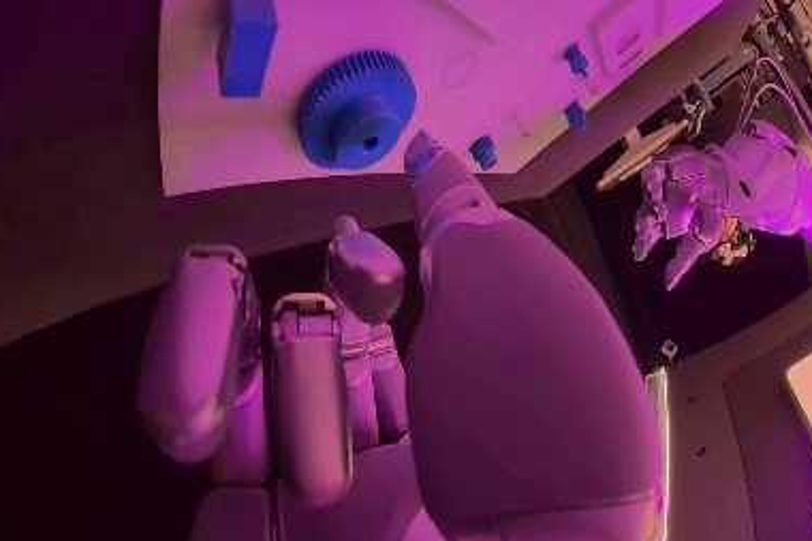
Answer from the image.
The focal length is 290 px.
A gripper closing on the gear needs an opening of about 2 inches.
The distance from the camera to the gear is 5 inches.
